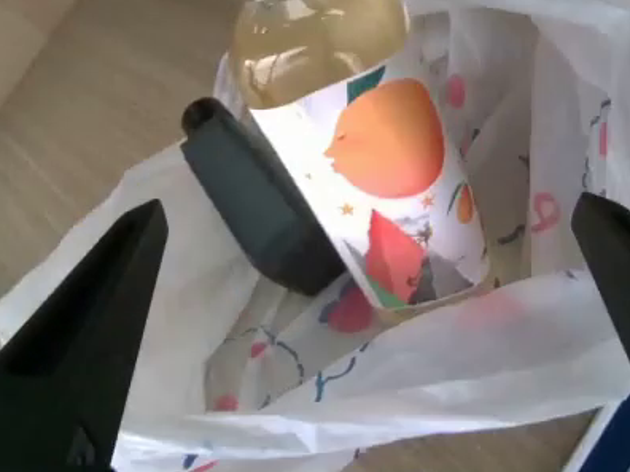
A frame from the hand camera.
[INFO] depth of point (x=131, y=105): 42.2 cm
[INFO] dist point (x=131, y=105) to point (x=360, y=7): 30.9 cm
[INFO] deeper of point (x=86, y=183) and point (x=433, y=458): point (x=86, y=183)
